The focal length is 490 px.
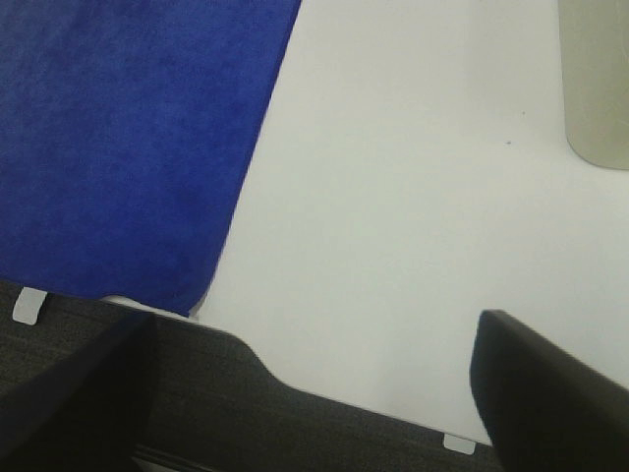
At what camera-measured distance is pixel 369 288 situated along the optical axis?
378 mm

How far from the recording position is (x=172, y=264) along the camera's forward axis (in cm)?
39.1

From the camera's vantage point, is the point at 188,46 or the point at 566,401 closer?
the point at 566,401

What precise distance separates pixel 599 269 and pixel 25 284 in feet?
1.451

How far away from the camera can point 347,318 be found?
37.1 centimetres

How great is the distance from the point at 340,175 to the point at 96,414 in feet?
1.122

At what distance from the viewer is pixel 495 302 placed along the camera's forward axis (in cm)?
36.9

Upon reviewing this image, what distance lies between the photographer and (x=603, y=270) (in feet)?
1.225

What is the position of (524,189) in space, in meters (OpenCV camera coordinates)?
(0.171, -0.024, 0.403)

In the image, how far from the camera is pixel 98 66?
46.6cm

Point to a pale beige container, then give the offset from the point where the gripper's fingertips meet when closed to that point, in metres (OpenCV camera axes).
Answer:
(598, 84), offset (0.207, -0.130, 0.242)

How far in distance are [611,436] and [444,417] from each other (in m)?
0.294

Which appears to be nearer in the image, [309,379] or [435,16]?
[309,379]

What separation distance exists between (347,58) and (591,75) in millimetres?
203

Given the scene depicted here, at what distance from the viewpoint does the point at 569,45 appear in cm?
42.9

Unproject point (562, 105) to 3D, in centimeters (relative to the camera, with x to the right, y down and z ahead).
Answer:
(21.5, -9.8, 43.0)

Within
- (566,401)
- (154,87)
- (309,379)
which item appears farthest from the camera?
(154,87)

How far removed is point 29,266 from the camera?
0.396 m
